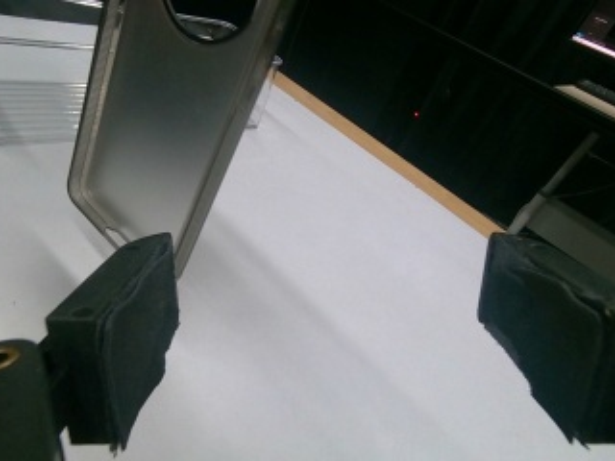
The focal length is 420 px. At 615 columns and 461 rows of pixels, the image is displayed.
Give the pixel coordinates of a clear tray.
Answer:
[8,87]

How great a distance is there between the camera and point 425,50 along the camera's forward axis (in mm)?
1434

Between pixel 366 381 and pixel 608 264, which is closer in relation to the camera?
pixel 366 381

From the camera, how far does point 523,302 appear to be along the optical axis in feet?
0.27

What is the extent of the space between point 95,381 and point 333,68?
167.1 cm

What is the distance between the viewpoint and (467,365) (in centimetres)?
28.0

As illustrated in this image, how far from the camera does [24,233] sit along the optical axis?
0.23m

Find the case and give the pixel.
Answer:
(164, 123)

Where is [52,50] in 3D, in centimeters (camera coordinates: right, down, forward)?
(-16.8, -11.9, 26.8)

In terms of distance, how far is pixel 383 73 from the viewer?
1.52 m

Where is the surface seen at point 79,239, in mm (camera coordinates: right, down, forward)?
(-133, 5, 238)

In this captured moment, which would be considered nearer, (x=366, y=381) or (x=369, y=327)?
(x=366, y=381)

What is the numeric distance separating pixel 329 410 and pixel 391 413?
0.121 feet

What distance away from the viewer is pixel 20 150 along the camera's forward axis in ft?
0.90

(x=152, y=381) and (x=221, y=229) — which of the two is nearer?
(x=152, y=381)

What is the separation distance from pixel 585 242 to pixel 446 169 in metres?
0.69

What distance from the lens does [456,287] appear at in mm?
346

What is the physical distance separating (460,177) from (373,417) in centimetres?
196.2

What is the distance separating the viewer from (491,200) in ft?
6.50
